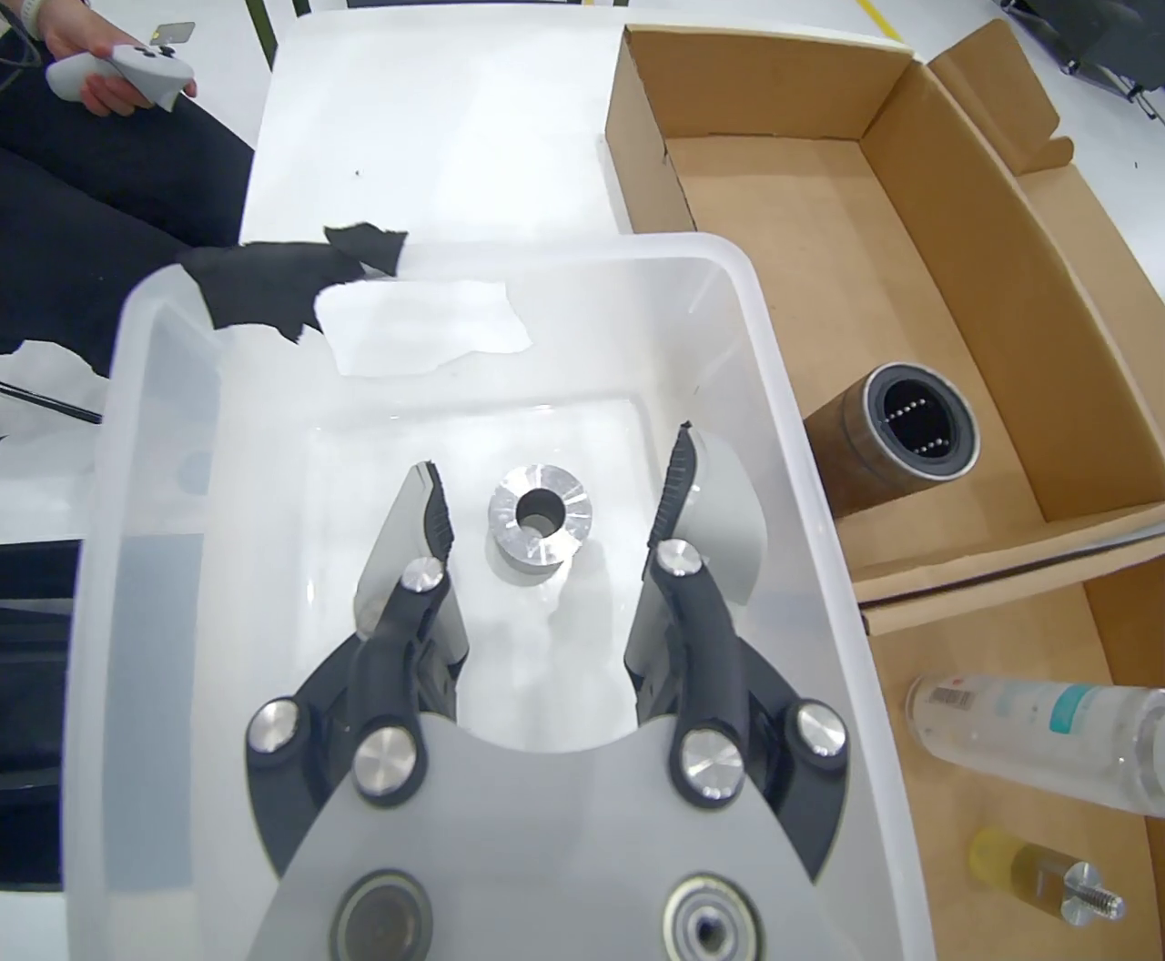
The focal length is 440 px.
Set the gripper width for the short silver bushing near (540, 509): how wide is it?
3.7 cm.
